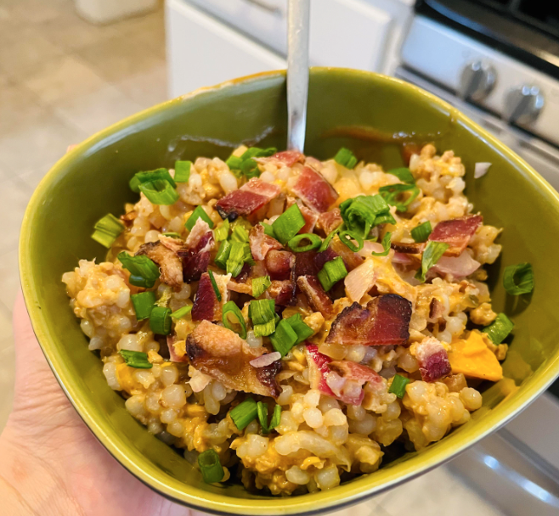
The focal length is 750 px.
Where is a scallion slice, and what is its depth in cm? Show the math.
Pixel: (139, 269)
Endpoints: (120, 252), (155, 283)
Apparent span = √((155 − 120)² + (283 − 252)²) = 47 px
Physical span ≈ 1.4 cm
Distance = focal length × physical span ÷ apparent span = 750 × 1.4 ÷ 47 = 22.3 cm
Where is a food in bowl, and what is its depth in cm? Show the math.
Pixel: (293, 311)
Endpoints: (76, 314), (517, 287)
Apparent span = √((517 − 76)² + (314 − 287)²) = 442 px
Physical span ≈ 13.1 cm
Distance = focal length × physical span ÷ apparent span = 750 × 13.1 ÷ 442 = 22.2 cm
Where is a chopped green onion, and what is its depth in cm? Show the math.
Pixel: (365, 214)
Endpoints: (341, 216), (389, 211)
Apparent span = √((389 − 341)² + (216 − 211)²) = 48 px
Physical span ≈ 1.5 cm
Distance = focal length × physical span ÷ apparent span = 750 × 1.5 ÷ 48 = 23.4 cm
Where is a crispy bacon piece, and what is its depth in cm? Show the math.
Pixel: (230, 360)
Endpoints: (189, 334), (279, 390)
Apparent span = √((279 − 189)² + (390 − 334)²) = 106 px
Physical span ≈ 2.9 cm
Distance = focal length × physical span ÷ apparent span = 750 × 2.9 ÷ 106 = 20.5 cm
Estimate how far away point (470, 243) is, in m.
0.241
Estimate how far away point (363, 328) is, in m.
0.208
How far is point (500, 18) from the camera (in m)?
0.300
